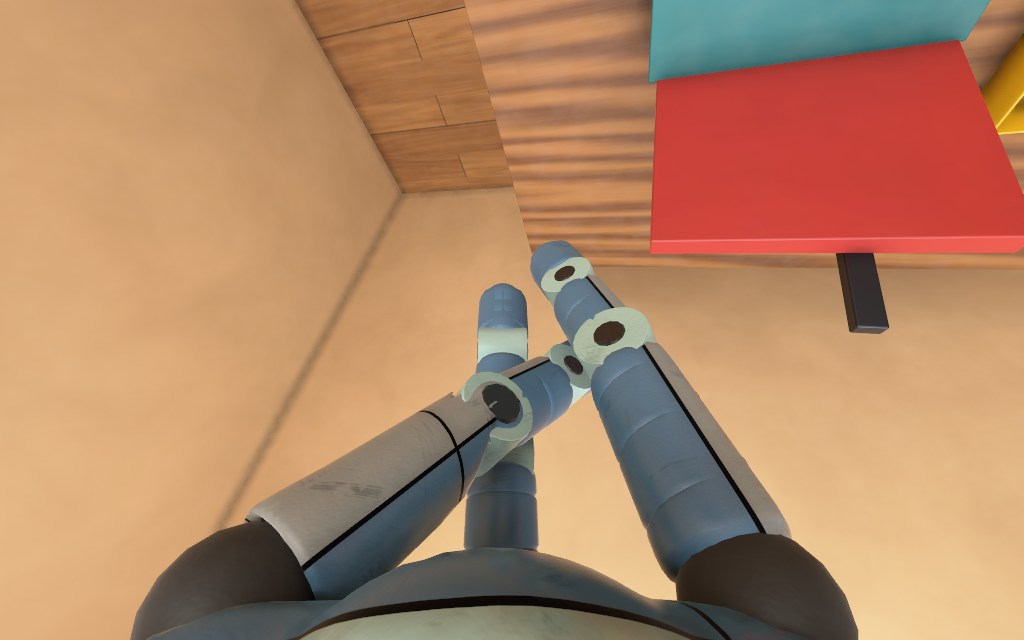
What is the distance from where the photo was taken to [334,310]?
1.626 m

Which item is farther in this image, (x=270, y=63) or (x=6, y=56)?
(x=270, y=63)

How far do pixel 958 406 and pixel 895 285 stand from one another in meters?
0.381

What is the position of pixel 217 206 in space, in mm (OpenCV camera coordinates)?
(-892, -344, 1157)

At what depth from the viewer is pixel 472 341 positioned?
1.391 meters

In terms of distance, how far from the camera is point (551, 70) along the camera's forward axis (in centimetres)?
62.9

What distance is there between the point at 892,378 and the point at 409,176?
1993 millimetres

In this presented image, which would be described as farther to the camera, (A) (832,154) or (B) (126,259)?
(B) (126,259)

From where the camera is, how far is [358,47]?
1464mm

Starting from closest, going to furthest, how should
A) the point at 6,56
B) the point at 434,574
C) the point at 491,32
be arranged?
the point at 434,574 < the point at 491,32 < the point at 6,56

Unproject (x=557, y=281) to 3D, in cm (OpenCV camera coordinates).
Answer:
(1.4, -1.1, 11.3)

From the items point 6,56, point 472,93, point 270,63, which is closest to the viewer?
point 6,56

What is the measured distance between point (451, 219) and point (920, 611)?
1.863m

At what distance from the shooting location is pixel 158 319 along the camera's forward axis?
102.8 cm

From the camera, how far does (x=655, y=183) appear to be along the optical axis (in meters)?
0.432

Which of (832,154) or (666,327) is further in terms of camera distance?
(666,327)

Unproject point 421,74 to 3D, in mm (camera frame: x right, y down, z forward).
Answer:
(-355, -963, 1499)

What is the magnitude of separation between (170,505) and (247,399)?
0.335m

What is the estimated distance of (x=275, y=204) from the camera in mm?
1340

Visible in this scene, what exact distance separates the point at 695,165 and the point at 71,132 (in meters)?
1.289

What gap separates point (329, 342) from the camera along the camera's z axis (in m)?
1.554

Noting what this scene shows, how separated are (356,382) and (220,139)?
873 mm

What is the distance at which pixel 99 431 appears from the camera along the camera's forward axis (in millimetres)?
925
